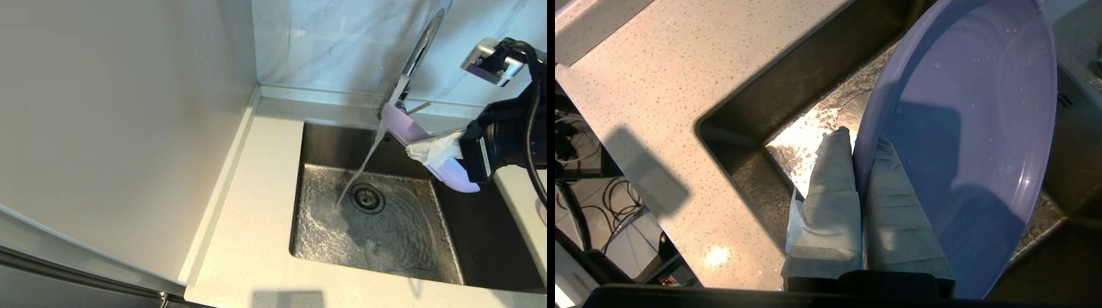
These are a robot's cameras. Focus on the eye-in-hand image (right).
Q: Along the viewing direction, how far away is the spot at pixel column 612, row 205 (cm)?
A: 110.1 cm
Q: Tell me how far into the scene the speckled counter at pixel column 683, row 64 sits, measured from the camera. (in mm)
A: 328 mm
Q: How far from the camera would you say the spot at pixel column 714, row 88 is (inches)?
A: 12.8 in
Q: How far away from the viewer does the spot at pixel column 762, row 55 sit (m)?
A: 0.327 m
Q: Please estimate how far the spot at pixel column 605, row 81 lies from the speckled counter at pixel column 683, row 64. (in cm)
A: 9.6 cm
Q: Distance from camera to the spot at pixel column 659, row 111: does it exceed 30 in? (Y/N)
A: N
